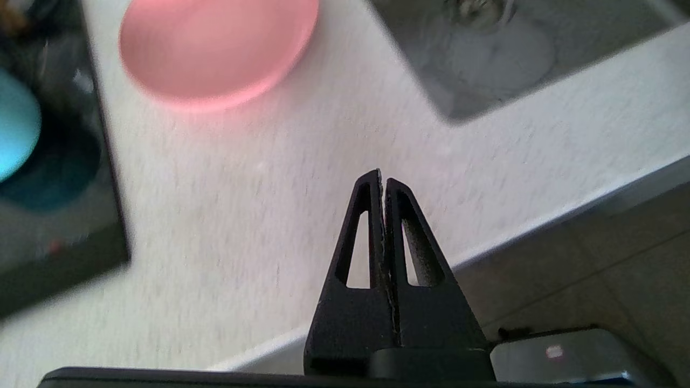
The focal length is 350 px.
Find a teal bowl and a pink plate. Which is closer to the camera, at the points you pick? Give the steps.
Teal bowl: pixel (16, 126), depth ≈ 30.3 cm
Pink plate: pixel (218, 51), depth ≈ 35.0 cm
Compare the depths: 30.3 < 35.0
Answer: teal bowl
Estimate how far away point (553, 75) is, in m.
0.306
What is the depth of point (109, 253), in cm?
29.1
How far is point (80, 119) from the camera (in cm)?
33.6
